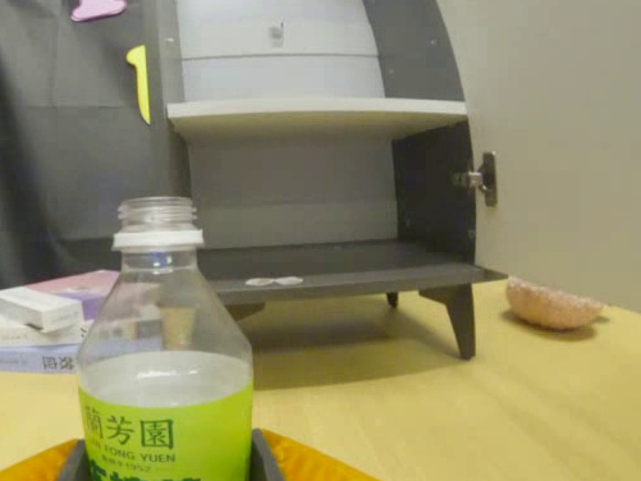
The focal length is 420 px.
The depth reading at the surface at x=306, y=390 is 44 cm.
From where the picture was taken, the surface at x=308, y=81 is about 71 cm away.
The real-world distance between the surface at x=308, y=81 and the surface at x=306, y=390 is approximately 58 cm.
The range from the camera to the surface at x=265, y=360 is 52 cm.
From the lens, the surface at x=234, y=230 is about 67 cm away.
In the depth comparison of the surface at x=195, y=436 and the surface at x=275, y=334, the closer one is the surface at x=195, y=436.
